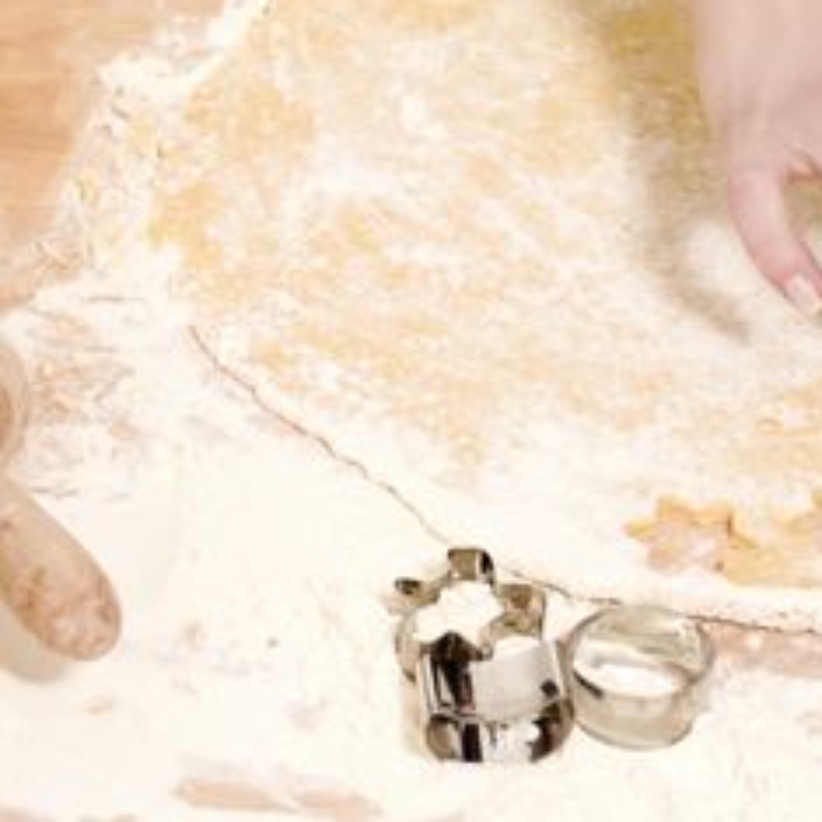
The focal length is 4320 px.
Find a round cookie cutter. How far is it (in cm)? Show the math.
Position in the image: (638, 673)
Endpoints: (561, 659), (704, 687)
Size in the image = √((704 − 561)² + (687 − 659)²) = 146 px
Real size ≈ 4.1 cm
Distance = focal length × real size / size in the image = 4320 × 4.1 / 146 = 121.3 cm
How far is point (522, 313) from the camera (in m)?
1.34
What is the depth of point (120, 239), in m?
1.36
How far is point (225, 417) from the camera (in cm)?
129.7
